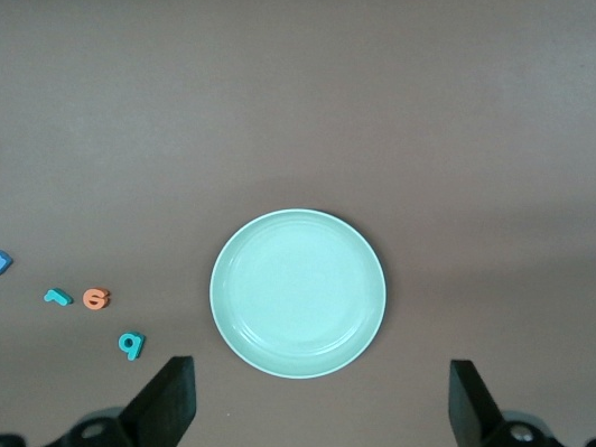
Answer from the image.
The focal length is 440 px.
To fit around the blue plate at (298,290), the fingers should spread 19.6 centimeters.
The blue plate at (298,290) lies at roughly 50.8 centimeters from the camera.
